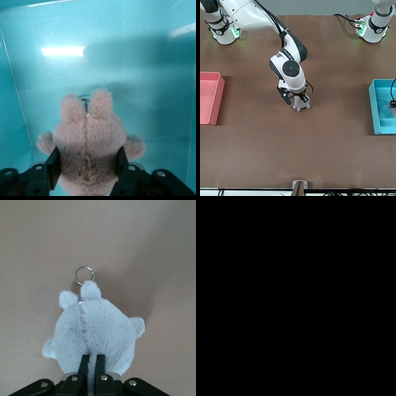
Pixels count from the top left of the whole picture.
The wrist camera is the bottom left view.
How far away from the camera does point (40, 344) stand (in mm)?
241

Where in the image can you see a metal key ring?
(84,275)

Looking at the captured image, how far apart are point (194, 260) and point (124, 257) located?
8.5 cm

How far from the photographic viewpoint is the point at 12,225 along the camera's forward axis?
211 millimetres

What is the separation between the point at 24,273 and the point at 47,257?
0.036 m

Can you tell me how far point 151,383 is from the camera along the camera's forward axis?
0.790ft

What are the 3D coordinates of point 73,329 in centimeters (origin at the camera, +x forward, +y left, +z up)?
(15.8, 2.2, -2.9)

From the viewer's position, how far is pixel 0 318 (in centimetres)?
23.7

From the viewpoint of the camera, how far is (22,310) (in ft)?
0.762

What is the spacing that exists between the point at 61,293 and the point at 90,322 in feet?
0.188

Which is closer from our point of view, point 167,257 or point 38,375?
point 167,257

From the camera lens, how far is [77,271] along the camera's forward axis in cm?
21.6

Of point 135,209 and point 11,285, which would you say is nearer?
point 135,209

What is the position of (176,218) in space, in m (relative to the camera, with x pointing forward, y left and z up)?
(0.196, -0.091, 0.092)

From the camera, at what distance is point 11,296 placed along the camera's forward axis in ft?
0.752

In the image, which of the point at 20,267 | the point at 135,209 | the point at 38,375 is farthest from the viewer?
the point at 38,375

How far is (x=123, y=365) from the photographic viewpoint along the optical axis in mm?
153

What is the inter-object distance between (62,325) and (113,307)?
0.053 m
